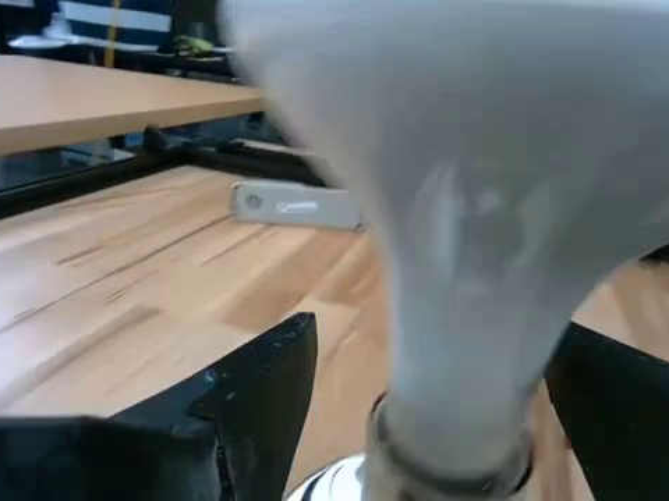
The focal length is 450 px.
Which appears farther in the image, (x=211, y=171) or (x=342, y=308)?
(x=211, y=171)

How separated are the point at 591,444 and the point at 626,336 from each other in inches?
9.94

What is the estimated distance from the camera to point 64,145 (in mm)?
538

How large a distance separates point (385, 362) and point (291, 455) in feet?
0.511

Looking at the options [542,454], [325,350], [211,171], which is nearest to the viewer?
[542,454]

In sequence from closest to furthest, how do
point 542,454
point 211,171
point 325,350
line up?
1. point 542,454
2. point 325,350
3. point 211,171

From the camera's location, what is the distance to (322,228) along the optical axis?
41.5 cm

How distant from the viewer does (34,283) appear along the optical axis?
292 mm

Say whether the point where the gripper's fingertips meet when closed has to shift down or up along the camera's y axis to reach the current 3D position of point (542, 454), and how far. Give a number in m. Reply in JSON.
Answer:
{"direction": "down", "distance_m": 0.070}

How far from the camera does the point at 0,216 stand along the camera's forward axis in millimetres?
390

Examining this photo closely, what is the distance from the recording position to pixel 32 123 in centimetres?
49.6

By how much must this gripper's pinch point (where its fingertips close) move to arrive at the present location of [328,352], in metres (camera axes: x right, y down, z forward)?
(-0.023, 0.035, 0.137)

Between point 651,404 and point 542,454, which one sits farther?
point 542,454

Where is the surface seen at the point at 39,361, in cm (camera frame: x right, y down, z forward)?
(-13.8, 5.2, 22.4)

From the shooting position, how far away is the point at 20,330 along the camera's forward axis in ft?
0.809

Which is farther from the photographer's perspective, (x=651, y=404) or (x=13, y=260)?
(x=13, y=260)

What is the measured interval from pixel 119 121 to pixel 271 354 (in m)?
0.583

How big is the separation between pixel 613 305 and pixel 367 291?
0.187 metres

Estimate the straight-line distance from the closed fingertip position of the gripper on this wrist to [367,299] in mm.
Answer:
194

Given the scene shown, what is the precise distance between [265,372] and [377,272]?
270 millimetres

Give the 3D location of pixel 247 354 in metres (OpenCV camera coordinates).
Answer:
(-0.015, 0.019, 0.082)

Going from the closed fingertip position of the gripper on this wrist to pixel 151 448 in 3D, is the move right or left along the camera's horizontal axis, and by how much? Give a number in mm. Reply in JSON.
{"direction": "left", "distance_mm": 38}

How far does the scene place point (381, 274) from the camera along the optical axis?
34.0 cm

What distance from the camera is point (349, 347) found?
0.251 metres

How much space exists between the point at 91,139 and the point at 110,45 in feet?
4.130

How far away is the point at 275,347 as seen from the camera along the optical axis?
85 millimetres

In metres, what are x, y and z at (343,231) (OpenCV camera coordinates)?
(0.009, -0.017, 0.412)
